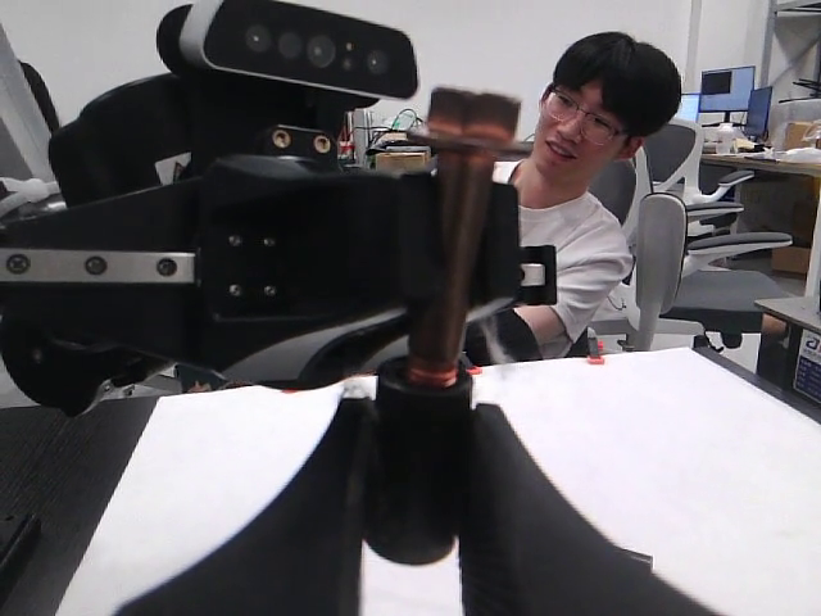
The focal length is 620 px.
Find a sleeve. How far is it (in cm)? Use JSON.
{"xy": [592, 276], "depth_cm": 90.2}
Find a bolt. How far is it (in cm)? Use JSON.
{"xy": [18, 263], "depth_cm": 12.8}
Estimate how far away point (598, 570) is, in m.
0.067
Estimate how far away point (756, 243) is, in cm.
178.2
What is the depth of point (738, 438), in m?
0.541
